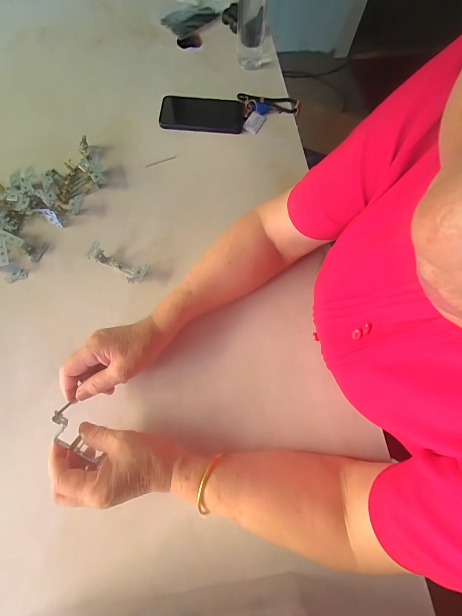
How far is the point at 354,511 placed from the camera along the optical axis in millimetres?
272

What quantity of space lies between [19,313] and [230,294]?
0.341 m

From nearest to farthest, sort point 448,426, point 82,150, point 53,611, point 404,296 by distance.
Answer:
point 448,426, point 404,296, point 53,611, point 82,150

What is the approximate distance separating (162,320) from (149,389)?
0.365 feet

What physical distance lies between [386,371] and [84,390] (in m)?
0.340

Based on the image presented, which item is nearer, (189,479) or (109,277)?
(189,479)

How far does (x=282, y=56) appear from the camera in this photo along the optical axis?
1734 mm

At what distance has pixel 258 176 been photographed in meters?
0.501

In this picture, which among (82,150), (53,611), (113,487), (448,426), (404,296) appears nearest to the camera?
(448,426)

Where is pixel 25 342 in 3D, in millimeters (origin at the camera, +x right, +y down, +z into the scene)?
(-325, 55, 405)

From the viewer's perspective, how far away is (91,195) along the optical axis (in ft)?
1.550

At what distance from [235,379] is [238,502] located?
14.6cm

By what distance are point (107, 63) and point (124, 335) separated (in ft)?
2.201

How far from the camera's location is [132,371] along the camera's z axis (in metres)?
0.319

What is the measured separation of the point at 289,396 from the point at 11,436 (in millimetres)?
401

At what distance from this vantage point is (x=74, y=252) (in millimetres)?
431

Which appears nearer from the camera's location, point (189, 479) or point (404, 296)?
point (404, 296)

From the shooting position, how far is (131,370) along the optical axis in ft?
1.041

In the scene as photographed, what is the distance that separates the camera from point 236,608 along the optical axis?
285 millimetres

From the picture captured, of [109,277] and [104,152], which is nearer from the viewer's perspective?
[109,277]

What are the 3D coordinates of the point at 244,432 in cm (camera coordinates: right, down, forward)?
(1.9, 17.6, 36.3)

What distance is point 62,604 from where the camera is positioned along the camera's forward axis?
1.013 ft

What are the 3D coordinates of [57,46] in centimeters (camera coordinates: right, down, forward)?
(-39.4, -59.3, 58.1)
